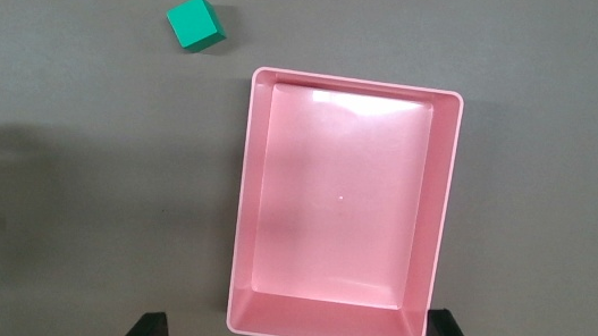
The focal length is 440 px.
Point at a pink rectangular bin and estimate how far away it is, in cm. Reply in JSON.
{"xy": [348, 158], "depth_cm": 60.7}
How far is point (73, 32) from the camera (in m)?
0.596
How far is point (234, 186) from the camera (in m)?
0.616
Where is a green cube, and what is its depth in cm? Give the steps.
Location: (194, 22)
Edges: (176, 35), (216, 14)
Size in pixels = sqrt((216 - 176)**2 + (35 - 14)**2) = 45 px
Real size ~ 5.7 cm
Distance from the camera = focal length * real size / size in pixels = 440 * 5.7 / 45 = 55.7 cm
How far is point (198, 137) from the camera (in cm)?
60.9
